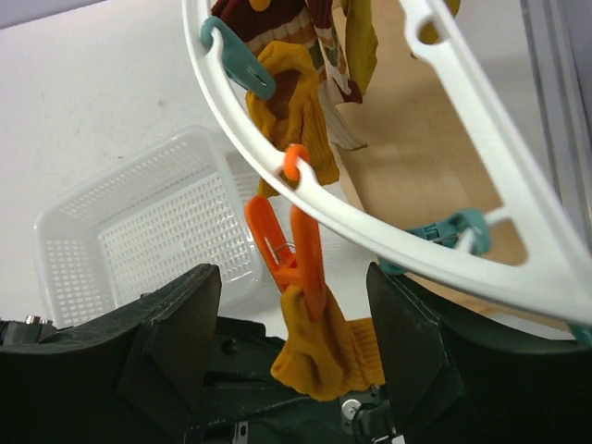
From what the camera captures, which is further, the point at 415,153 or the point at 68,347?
the point at 415,153

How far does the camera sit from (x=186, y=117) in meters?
0.667

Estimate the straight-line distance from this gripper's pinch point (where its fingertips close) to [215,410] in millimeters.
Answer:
92

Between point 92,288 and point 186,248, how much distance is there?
17.9 cm

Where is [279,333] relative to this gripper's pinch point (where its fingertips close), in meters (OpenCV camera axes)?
(-0.020, 0.158, 0.420)

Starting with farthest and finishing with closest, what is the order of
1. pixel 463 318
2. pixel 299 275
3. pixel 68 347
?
pixel 299 275
pixel 463 318
pixel 68 347

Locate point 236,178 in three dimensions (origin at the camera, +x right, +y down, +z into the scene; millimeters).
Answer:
(-99, -71, 625)

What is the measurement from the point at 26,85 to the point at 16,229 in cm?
31.7

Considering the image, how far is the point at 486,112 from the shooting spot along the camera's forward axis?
0.307 ft

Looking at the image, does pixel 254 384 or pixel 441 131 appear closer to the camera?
pixel 254 384

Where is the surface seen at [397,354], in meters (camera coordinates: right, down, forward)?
(0.030, 0.039, 0.106)

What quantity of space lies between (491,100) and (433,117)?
1.648 feet

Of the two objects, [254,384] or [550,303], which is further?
[254,384]

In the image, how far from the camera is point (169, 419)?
0.095m

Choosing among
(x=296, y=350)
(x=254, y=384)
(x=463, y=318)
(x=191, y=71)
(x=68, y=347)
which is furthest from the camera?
(x=191, y=71)

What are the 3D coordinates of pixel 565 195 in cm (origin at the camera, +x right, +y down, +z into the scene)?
(38.5, -3.6, 51.0)

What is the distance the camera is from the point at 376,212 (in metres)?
0.553

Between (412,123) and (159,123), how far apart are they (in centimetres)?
45.1

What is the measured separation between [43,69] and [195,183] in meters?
0.474

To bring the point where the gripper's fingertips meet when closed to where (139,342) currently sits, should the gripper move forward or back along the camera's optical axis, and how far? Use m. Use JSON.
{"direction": "back", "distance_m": 0.073}

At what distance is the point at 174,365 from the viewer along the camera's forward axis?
9.8cm

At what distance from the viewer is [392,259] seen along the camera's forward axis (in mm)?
101

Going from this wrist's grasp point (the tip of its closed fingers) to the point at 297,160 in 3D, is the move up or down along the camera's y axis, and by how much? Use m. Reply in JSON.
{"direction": "up", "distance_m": 0.038}

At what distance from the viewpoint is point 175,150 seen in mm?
561

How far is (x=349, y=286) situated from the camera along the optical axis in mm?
553

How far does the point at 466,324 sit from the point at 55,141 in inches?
34.01

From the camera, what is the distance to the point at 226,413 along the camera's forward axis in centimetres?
18.5
